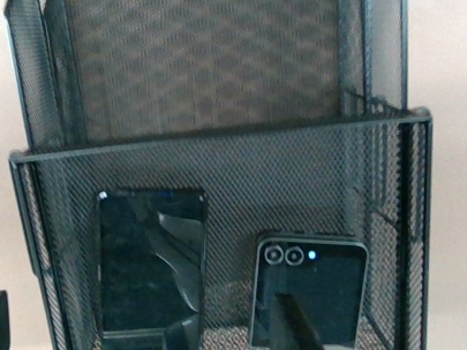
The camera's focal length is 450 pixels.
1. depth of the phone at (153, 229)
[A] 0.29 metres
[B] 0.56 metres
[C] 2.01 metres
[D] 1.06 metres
[A]
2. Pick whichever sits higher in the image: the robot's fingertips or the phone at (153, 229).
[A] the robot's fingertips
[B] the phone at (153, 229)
[B]
